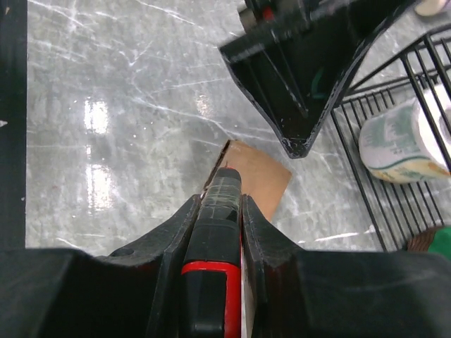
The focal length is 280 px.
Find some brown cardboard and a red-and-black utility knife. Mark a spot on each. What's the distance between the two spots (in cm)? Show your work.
Brown cardboard: at (265, 179), depth: about 27.5 cm
Red-and-black utility knife: at (210, 301), depth: about 7.7 cm
Offset across the image: about 4.7 cm
Depth offset = 27.5 - 7.7 = 19.8 cm
Distance = sqrt(offset across the image^2 + depth offset^2) = sqrt(4.7^2 + 19.8^2) = 20.4 cm
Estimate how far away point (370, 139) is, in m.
0.343
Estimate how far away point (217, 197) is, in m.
0.132
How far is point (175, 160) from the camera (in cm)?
33.6
